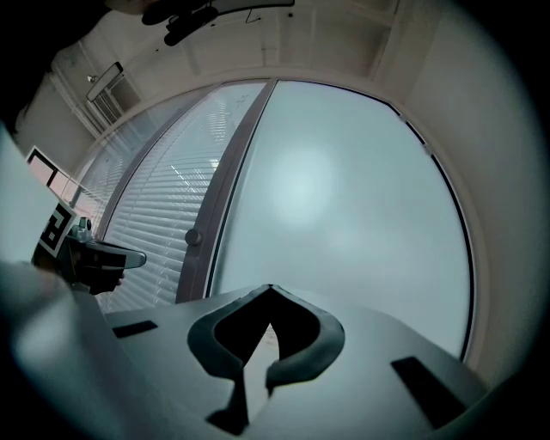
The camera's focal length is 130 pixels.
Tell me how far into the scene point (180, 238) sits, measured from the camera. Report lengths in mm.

240 millimeters

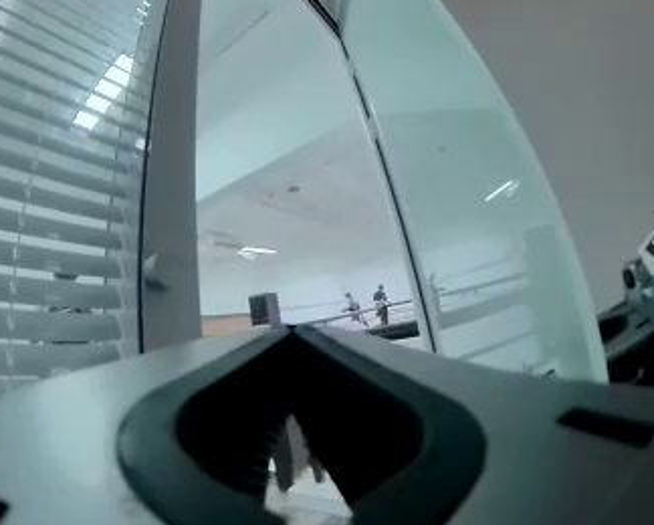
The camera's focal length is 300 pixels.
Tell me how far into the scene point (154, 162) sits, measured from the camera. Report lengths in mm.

227 millimeters

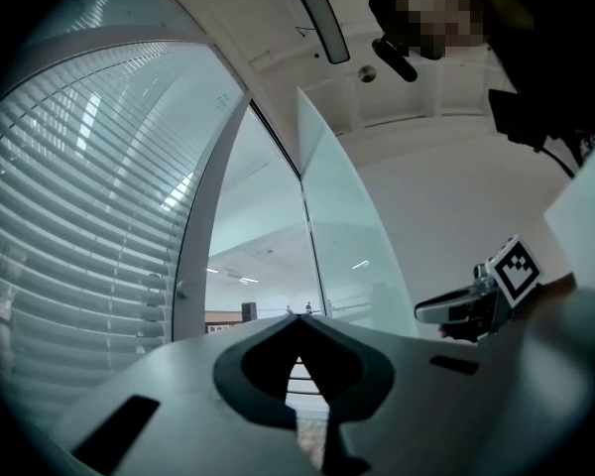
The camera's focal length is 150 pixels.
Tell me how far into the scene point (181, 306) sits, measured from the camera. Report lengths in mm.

177 millimeters

